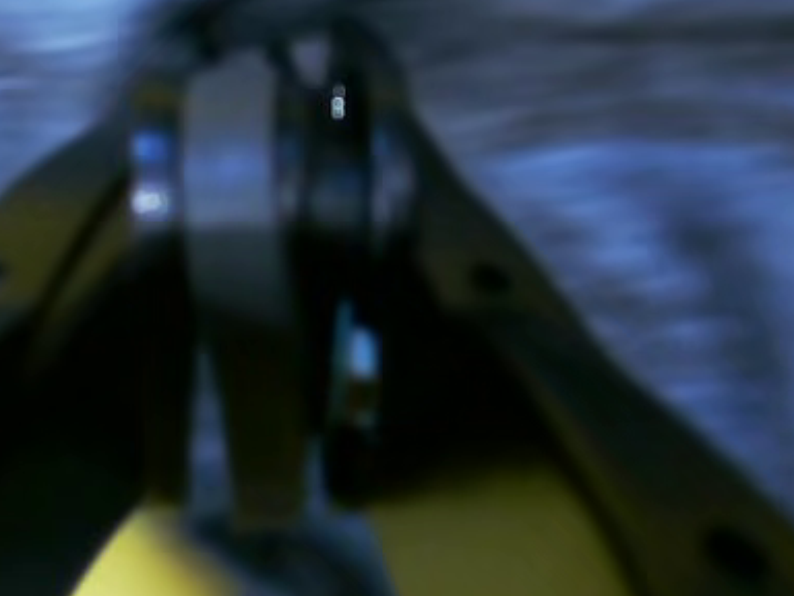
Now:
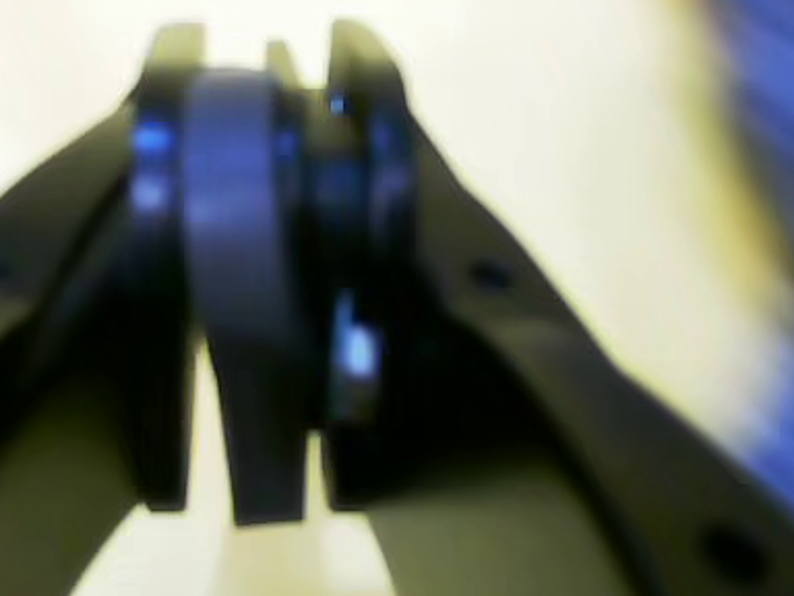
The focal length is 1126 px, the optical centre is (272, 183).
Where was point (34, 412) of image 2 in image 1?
on the gripper
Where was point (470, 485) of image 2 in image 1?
on the gripper
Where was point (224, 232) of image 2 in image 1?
moved
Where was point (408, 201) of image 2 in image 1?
on the gripper
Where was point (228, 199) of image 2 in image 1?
moved
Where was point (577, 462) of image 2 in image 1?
on the gripper
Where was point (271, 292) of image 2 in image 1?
on the gripper
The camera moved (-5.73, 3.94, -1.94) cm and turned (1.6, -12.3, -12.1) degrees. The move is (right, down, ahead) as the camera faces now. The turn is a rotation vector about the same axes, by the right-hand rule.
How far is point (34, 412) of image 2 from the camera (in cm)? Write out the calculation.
Same point in image 1: it moves with the camera, so can't triangulate
Depth ≈ 8.2 cm
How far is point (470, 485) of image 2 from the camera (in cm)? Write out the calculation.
Same point in image 1: it moves with the camera, so can't triangulate
Depth ≈ 8.3 cm
